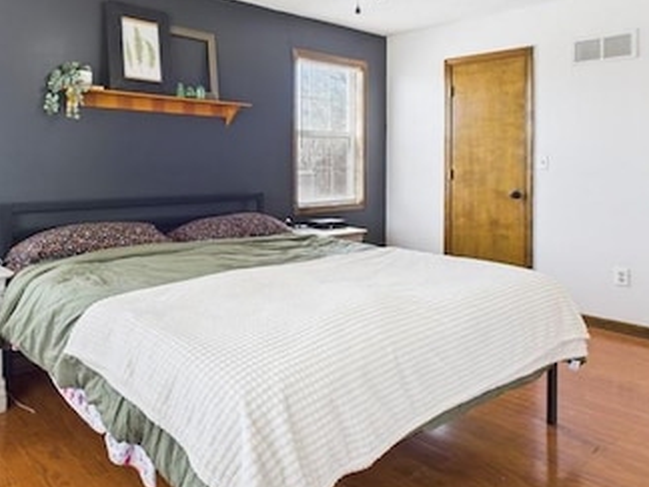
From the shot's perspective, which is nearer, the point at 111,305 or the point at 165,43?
the point at 111,305

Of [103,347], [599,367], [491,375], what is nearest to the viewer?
[103,347]

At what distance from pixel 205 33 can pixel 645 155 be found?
10.8 ft

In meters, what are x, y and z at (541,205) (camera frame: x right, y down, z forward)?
(1.69, -0.36, 4.83)

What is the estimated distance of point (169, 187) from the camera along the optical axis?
3.82 m

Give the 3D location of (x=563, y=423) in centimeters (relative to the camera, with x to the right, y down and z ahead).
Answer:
(108, 81, 302)

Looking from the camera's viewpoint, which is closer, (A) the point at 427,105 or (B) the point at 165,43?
(B) the point at 165,43

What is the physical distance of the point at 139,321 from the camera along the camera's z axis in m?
1.84

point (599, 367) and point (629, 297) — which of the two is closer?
point (599, 367)

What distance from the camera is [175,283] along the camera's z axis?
234 cm

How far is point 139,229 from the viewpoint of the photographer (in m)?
3.26

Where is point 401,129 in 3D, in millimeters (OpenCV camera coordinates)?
(726, -1162, 5571)

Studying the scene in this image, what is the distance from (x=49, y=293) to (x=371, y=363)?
1.42 metres

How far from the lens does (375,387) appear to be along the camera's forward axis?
1.79 metres

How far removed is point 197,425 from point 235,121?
3.10m

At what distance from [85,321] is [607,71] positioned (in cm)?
412

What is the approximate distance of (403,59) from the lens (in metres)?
5.45

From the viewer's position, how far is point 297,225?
15.6 feet

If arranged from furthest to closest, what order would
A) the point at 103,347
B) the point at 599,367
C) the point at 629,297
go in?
the point at 629,297, the point at 599,367, the point at 103,347

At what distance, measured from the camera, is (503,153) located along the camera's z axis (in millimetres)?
4950

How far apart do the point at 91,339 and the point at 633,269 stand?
156 inches

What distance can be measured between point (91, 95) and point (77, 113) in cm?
15

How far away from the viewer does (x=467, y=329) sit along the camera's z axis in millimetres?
2217
